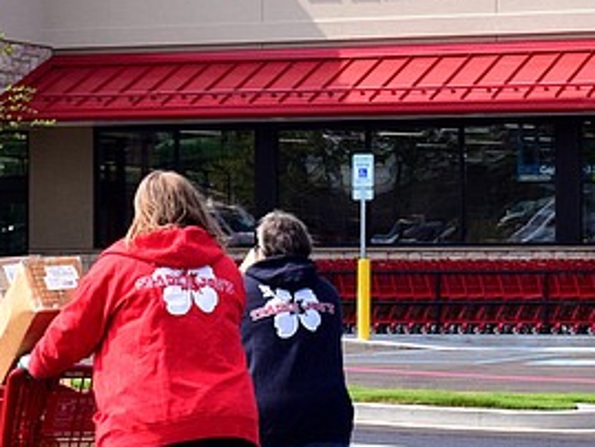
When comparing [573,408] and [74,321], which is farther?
[573,408]

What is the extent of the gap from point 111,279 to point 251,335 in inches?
67.9

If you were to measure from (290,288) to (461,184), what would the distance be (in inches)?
996

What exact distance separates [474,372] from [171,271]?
18326 mm

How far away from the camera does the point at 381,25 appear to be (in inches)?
1349

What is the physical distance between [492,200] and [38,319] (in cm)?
2657

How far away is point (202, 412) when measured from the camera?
24.1 ft

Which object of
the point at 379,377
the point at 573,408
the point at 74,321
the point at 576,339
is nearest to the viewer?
the point at 74,321

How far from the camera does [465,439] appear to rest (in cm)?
1786

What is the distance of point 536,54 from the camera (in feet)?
109

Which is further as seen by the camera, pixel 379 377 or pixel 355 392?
pixel 379 377

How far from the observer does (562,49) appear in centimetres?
3331

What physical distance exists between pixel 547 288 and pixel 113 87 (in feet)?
24.3

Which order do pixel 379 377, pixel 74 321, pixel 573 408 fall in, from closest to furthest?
pixel 74 321 → pixel 573 408 → pixel 379 377

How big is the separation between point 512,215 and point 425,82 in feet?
8.62

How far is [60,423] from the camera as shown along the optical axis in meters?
8.09

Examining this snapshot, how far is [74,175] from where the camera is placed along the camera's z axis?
118 ft

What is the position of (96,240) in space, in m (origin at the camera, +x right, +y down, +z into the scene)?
(-3.23, 0.27, 35.80)

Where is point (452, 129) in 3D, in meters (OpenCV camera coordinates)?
(2.37, -1.44, 34.09)

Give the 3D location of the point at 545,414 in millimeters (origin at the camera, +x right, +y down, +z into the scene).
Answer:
(2081, 1607, 18693)

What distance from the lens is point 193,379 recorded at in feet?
24.3

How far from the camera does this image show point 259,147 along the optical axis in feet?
115

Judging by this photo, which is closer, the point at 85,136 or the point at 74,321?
the point at 74,321
